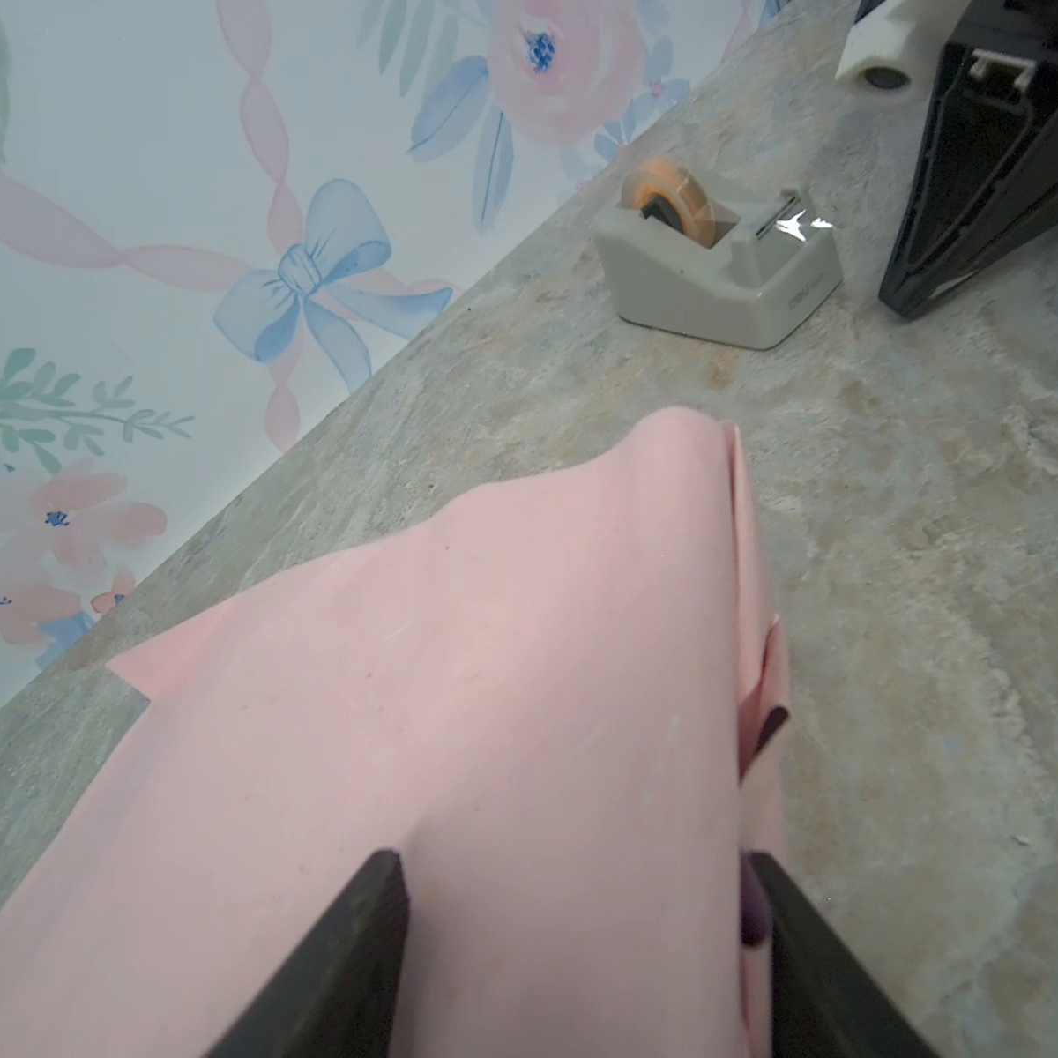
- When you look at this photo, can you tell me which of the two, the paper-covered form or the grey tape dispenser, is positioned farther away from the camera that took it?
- The grey tape dispenser, it's more distant.
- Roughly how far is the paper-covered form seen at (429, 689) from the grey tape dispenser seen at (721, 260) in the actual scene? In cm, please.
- They're about 21.8cm apart.
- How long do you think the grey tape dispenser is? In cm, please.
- Somewhere around 12.1cm.
